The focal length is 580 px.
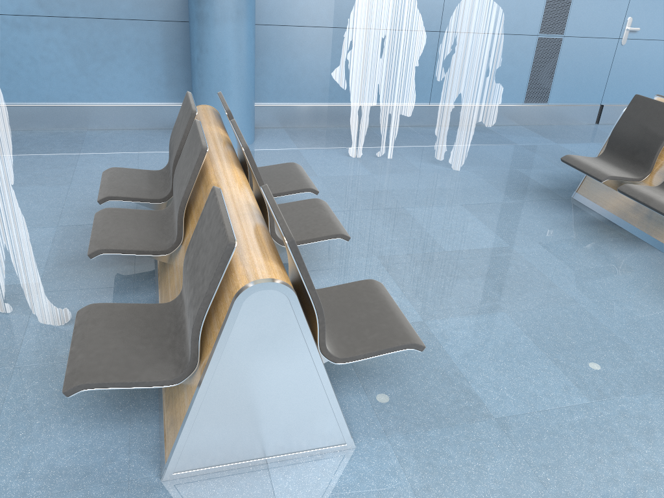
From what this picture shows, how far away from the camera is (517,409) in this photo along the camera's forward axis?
251 cm

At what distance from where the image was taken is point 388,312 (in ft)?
7.78

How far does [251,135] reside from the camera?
559 centimetres

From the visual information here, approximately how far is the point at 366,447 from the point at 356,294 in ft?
2.08

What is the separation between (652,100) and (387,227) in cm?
227

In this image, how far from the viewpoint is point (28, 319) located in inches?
112

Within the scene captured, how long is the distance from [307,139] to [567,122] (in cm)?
347

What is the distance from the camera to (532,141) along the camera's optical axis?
21.0 feet

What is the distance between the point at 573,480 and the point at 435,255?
182 cm

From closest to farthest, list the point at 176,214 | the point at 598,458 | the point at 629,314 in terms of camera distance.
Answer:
the point at 598,458 < the point at 176,214 < the point at 629,314

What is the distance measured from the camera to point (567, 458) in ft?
7.47

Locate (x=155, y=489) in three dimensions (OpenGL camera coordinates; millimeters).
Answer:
(-618, -844, -2020)

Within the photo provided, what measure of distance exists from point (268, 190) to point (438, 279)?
5.33 feet

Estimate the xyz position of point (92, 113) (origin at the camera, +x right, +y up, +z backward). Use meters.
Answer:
(-2.34, 1.33, -5.63)

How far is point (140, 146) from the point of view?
534 centimetres

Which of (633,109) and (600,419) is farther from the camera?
(633,109)

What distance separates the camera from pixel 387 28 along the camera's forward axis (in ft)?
16.3

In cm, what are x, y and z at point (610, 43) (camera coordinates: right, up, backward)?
(334, 247, -689)

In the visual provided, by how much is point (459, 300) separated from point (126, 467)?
196 centimetres

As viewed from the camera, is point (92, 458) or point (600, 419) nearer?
point (92, 458)

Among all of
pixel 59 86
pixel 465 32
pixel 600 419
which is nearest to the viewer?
pixel 600 419

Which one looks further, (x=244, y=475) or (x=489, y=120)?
(x=489, y=120)

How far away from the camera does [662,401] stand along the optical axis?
2.62 m
